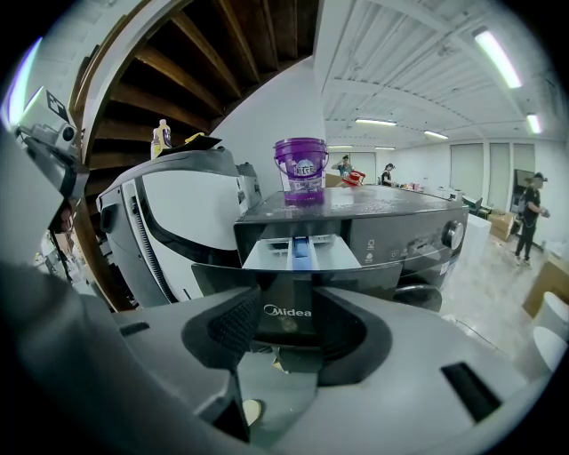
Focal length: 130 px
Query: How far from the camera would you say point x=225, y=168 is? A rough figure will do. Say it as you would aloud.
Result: Twenty inches
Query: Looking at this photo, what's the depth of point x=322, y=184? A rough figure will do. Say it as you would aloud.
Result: Sixteen inches
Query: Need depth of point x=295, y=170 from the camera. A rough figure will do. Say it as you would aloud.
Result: Fifteen inches
